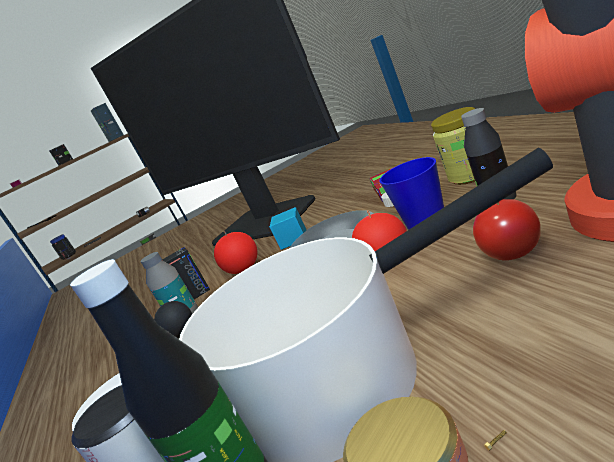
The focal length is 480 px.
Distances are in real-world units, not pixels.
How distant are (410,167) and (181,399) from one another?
1.743ft

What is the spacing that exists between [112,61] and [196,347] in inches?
32.40

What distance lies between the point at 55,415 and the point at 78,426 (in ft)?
1.230

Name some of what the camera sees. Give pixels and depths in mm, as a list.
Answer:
- pot [341, 357]: 371 mm
- ball [173, 317]: 705 mm
- block [287, 227]: 871 mm
- bottle [168, 384]: 315 mm

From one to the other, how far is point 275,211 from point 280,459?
72.2 cm

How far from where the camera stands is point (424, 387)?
0.426 m

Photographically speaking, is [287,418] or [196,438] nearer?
[196,438]

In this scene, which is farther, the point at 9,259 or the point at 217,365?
the point at 9,259

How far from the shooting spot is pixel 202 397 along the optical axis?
32.8 cm

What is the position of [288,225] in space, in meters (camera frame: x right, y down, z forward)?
(-0.034, -0.010, 0.870)

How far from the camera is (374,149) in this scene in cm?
125.9

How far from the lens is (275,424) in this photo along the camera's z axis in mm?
383

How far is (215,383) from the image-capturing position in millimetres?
346

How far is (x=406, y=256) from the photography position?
16.91 inches

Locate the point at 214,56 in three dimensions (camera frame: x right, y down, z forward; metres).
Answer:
(-0.177, -0.333, 0.924)

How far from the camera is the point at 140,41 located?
3.251 ft

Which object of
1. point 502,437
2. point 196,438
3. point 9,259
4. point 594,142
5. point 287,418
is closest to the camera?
point 196,438

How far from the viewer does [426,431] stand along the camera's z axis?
13.28 inches
